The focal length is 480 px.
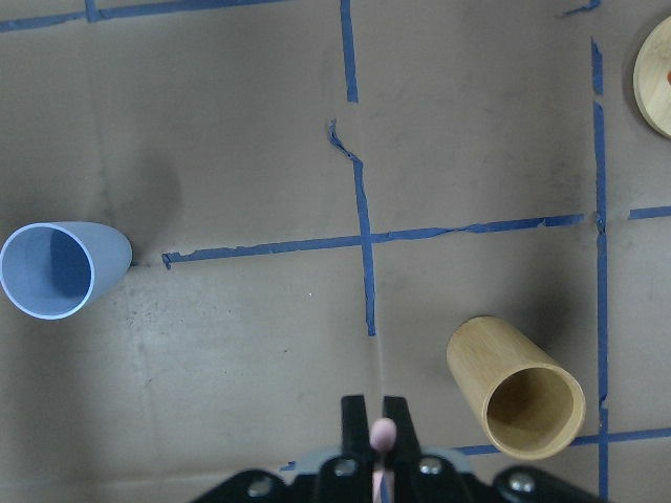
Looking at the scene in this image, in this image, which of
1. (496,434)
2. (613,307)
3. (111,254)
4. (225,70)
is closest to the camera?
(496,434)

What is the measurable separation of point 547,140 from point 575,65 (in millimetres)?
75

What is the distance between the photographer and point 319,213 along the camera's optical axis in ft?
1.596

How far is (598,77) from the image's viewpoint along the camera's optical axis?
46.7cm

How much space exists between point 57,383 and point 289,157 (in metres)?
0.345

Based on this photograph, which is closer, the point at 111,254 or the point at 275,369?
the point at 111,254

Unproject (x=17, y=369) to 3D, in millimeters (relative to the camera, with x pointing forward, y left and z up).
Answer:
(513, 345, -129)

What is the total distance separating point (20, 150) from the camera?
1.570 ft

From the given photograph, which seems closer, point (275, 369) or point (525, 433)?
point (525, 433)

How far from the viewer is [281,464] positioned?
52.7 centimetres

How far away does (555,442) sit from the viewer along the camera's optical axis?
39.3 centimetres

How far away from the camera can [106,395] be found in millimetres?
516

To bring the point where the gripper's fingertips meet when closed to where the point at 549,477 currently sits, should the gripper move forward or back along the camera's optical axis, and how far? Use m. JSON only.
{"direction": "back", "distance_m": 0.051}

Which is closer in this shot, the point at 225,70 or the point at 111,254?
the point at 111,254

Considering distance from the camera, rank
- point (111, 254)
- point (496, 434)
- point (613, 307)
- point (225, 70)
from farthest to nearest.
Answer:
point (613, 307)
point (225, 70)
point (111, 254)
point (496, 434)

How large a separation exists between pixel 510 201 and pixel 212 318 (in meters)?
0.326

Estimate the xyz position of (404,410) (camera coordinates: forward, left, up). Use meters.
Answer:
(0.143, -0.018, -0.048)

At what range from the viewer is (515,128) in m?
0.474

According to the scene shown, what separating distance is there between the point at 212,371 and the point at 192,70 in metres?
0.305

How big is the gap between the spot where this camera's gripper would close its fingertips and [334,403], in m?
0.373

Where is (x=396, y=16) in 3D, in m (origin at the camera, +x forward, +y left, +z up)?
(0.459, -0.052, 0.220)

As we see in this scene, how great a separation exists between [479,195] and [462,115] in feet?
0.262

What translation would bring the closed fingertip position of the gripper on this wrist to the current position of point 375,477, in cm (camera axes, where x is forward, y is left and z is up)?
(-2.6, 0.1, -0.3)

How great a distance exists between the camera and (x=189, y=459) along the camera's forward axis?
52.6 centimetres

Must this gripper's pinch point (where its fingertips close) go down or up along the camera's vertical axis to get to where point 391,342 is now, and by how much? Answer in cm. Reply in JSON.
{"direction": "down", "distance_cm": 3.8}

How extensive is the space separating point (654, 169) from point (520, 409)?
272 millimetres

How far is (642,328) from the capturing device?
1.650 ft
